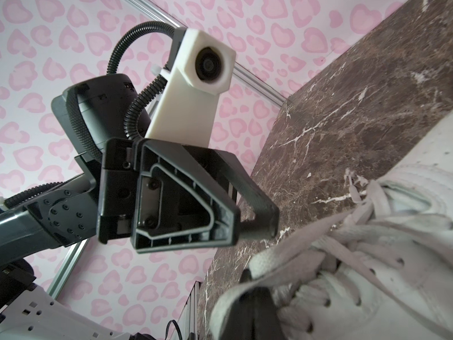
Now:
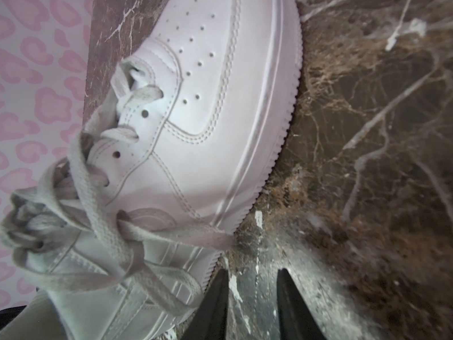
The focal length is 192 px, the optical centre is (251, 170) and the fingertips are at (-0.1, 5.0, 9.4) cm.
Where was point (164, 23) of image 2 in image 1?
[441, 154]
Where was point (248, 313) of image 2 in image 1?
out of view
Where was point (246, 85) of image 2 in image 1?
out of view
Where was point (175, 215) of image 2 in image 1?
out of view
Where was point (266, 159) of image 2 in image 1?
out of view
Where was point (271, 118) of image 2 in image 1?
out of view
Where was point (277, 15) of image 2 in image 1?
out of view
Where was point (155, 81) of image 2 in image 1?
[446, 212]
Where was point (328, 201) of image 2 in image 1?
out of view
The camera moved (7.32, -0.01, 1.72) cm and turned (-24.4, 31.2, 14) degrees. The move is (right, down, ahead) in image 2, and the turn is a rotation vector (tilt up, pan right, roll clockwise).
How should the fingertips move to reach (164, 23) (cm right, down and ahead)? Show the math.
In image 1: (441, 154)
Lens distortion: small
With the camera's turn undone = (441, 154) rotated by (24.4, -31.2, -14) degrees = (294, 51)
Shift in x = 294 − 164 = 130 px
Pixels from centre = 294 − 251 = 43 px
Depth = (focal length × move right − pixels from centre × move ahead) / shift = (192 × 7.32 − 43 × 1.72) / 130 = (1405.44 − 73.96) / 130 = 1331.48 / 130 = 10.2 cm
Right of the camera ≈ -4.7 cm
Down from the camera ≈ -7.3 cm
From the fingertips = (right, down, depth) − fingertips = (-4.7, -7.3, 10.2) − (-0.1, 5.0, 9.4) = (-4.6, -12.3, 0.8) cm
Is that point where the fingertips would close? no
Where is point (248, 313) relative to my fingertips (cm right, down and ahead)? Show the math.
In image 1: out of view, so can't triangulate
Depth by eye ≈ 13.8 cm
Right of the camera ≈ -0.2 cm
Down from the camera ≈ 9.6 cm
From the fingertips = (right, down, depth) − fingertips = (-0.2, 9.6, 13.8) − (-0.1, 5.0, 9.4) = (-0.1, 4.6, 4.4) cm
Is that point where the fingertips would close? no
